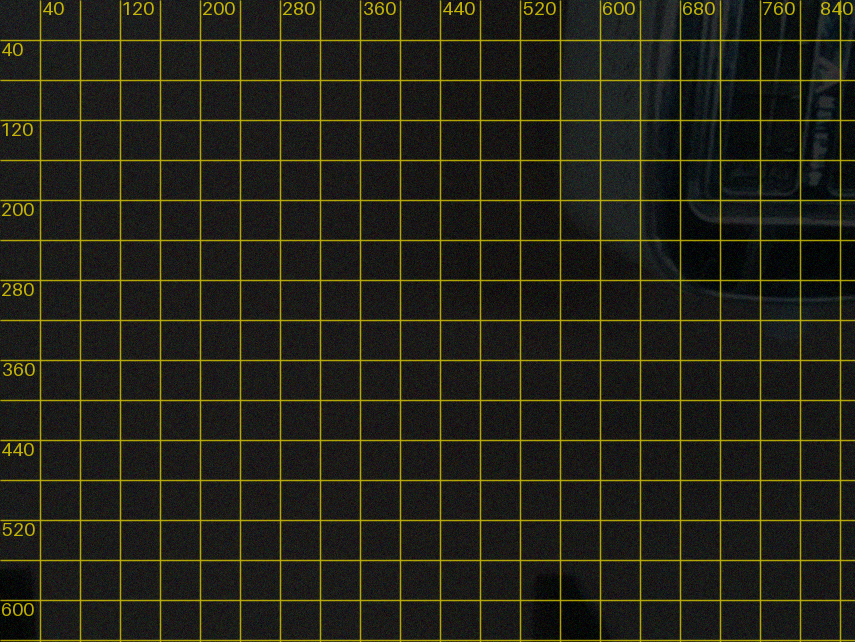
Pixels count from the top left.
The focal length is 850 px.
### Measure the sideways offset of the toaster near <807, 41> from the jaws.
0.222 m right

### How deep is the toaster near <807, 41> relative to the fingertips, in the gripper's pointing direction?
0.236 m

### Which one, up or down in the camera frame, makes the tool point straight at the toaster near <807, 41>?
Up

